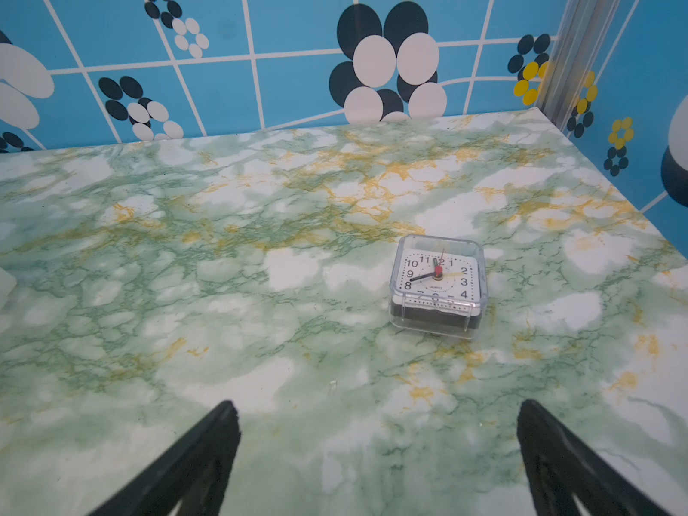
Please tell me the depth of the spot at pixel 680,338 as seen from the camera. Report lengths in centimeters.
16.9 centimeters

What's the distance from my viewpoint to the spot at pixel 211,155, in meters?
0.362 meters

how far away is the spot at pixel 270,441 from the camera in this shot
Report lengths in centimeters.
16.3 centimeters

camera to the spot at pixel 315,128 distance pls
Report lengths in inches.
15.2 inches

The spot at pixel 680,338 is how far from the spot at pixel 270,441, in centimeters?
26.1 centimeters

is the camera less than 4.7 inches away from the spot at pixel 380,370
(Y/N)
N

